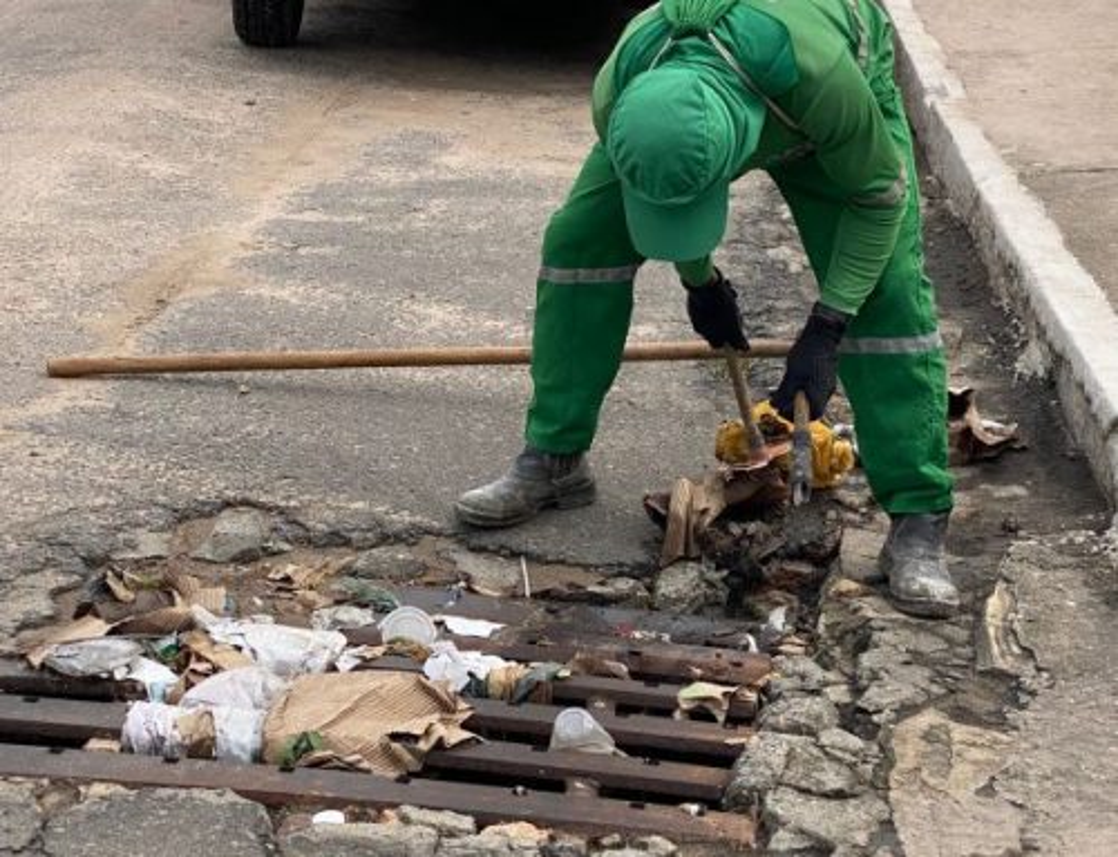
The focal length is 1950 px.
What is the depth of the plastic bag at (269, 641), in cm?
360.9
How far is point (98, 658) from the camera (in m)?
3.523
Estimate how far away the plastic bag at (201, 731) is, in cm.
327.7
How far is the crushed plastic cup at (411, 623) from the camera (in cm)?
370.6
